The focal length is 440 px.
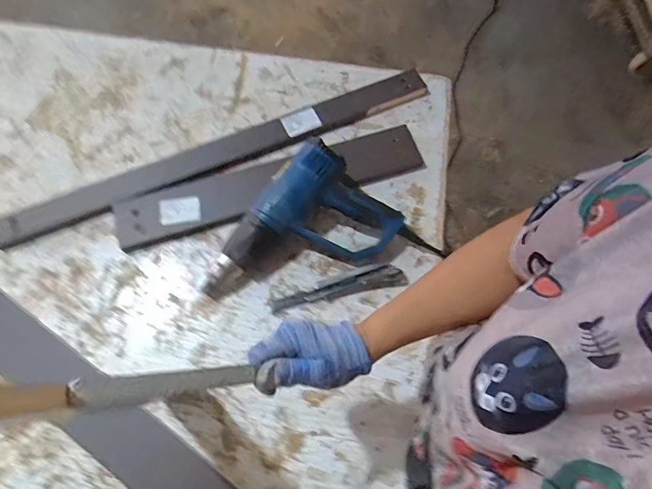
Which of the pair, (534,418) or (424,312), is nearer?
(534,418)

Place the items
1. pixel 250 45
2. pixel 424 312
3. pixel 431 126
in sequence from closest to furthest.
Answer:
1. pixel 424 312
2. pixel 431 126
3. pixel 250 45

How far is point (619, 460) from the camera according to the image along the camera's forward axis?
0.227 meters

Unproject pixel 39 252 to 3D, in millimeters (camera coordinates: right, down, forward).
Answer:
(-448, 12, 684)

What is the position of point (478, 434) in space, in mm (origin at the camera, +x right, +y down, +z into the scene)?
(96, 120, 276)

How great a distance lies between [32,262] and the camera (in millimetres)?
678

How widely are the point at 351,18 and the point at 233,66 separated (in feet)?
3.635

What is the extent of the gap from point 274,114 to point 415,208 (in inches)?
11.99

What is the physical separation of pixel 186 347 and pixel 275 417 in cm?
16.3

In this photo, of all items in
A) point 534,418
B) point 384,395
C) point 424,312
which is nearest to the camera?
point 534,418

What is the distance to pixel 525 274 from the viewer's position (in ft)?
1.279

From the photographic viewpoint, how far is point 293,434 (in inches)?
23.41

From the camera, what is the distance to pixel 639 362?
8.39 inches

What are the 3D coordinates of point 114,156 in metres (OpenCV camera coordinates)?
(-0.365, -0.152, 0.755)

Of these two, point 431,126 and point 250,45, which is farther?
point 250,45

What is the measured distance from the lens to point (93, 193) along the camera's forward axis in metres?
0.710

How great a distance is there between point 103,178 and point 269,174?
0.916 feet

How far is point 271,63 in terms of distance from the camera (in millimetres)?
823

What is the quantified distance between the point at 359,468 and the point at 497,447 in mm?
361

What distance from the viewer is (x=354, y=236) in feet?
2.288

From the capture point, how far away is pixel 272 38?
1730 mm

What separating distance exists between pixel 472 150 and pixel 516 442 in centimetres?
147.0

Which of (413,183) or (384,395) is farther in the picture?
(413,183)
